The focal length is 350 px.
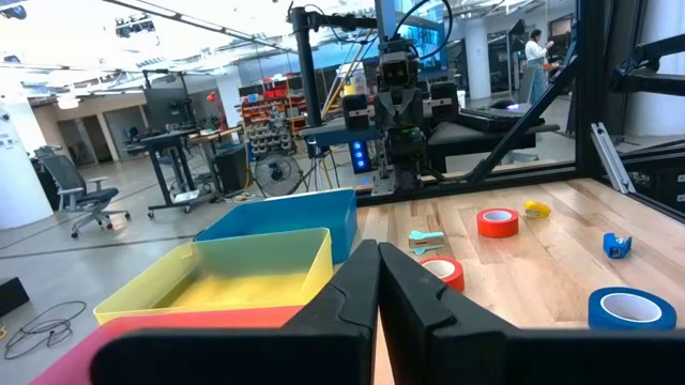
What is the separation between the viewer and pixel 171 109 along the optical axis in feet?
11.078

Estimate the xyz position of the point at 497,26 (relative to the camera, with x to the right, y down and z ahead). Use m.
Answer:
(1.433, -1.604, 3.246)

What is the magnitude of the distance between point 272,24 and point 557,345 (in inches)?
175.78

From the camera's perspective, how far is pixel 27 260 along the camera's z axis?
115.33 inches

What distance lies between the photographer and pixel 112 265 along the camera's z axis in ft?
8.153

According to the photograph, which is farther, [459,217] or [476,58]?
[476,58]

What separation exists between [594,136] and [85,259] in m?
3.304

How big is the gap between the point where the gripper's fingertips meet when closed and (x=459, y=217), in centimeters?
45.0

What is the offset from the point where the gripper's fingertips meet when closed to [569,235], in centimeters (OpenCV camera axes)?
(27.0, 3.1, 31.9)

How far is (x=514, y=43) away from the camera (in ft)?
10.667

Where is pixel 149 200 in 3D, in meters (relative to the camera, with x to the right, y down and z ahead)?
(-2.132, 0.049, 3.746)

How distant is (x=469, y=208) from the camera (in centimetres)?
55.1

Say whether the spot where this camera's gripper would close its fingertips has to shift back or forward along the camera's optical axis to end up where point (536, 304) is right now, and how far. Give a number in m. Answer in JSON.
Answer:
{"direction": "forward", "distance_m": 0.228}

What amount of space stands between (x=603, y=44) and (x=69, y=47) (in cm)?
496.8

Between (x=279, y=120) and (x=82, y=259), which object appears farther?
(x=279, y=120)

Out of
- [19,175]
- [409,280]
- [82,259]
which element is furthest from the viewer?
[19,175]

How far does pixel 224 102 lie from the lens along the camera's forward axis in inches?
162.53

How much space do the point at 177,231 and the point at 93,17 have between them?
2.795m

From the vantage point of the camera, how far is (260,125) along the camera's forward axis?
3758mm

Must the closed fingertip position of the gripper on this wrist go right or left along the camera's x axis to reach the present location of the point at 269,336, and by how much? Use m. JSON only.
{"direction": "left", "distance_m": 0.018}

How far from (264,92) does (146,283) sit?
3633 millimetres

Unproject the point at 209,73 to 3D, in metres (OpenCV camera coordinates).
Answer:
(-1.595, -1.439, 4.040)

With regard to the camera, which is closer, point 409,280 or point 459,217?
point 409,280

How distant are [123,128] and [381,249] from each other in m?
5.168

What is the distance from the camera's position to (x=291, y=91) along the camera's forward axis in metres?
3.792

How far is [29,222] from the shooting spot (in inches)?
155.12

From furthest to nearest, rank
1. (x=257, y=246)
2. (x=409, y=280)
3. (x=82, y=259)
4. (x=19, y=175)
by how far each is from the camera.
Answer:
(x=19, y=175) → (x=82, y=259) → (x=257, y=246) → (x=409, y=280)
